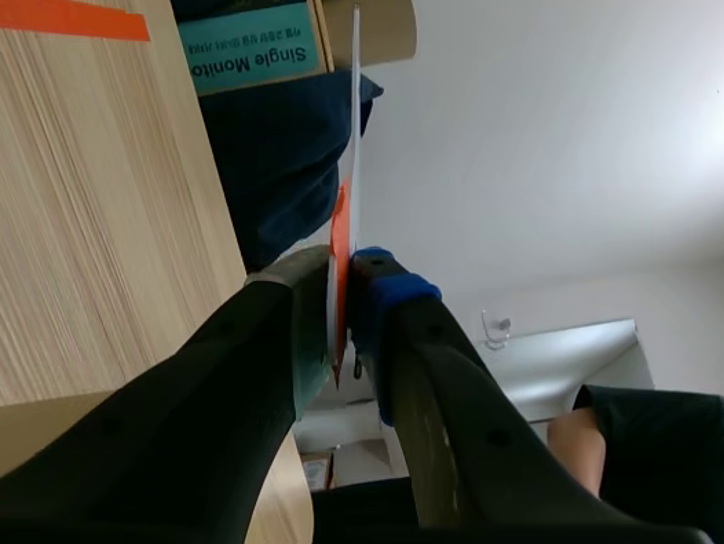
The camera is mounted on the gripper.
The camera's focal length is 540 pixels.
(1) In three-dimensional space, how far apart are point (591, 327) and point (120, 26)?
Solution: 244.9 cm
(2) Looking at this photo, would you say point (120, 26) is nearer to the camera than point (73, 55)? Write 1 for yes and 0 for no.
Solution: 0
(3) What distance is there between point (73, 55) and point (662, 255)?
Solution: 243.9 cm
